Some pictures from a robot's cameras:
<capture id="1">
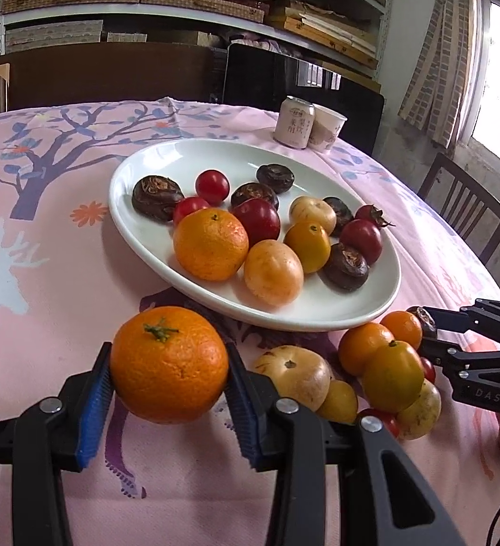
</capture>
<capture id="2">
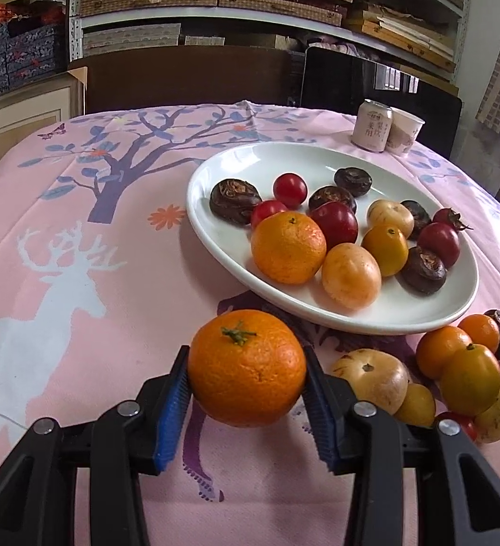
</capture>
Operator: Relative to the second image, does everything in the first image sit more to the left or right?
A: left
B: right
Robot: A
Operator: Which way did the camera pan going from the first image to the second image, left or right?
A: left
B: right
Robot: A
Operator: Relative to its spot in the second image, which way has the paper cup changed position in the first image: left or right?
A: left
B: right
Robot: A
